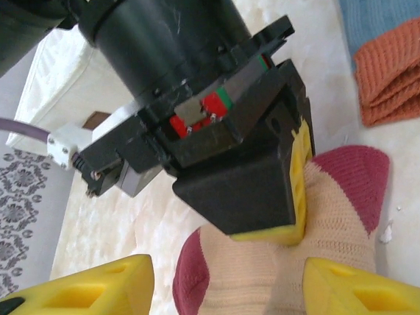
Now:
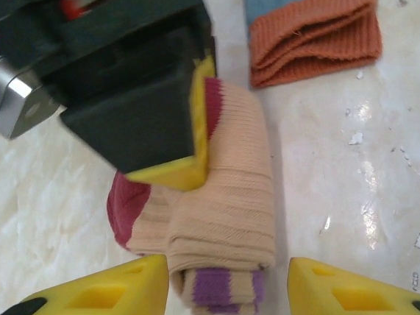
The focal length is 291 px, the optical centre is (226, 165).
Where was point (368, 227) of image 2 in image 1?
out of view
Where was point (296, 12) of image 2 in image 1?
[417, 34]
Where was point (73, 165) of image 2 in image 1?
[179, 206]
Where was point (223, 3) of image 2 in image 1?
[316, 28]
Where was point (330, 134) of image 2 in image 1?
out of view
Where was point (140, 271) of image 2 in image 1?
on the gripper
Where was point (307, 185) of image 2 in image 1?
out of view
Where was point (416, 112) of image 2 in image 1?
out of view
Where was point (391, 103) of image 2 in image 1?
out of view
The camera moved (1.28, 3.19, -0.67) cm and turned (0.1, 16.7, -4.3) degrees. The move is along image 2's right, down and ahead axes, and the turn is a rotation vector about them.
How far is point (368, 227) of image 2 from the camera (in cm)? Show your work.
Same point in image 1: out of view, so can't triangulate
Depth by eye ≈ 13.3 cm
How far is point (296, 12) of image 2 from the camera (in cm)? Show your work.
Same point in image 1: (417, 34)
Lens distortion: small
Corrected for the turn = (417, 34) rotated by (-0.1, -16.7, 4.3) degrees = (320, 62)
Shift in y = 62 - 12 = 50 px
Pixels from centre = 62 - 165 = -103 px
Depth = (focal length × move down - pixels from centre × move ahead) / shift = (291 × 3.19 - (-103) × (-0.67)) / 50 = (928.29 - 69.01) / 50 = 859.28 / 50 = 17.2 cm
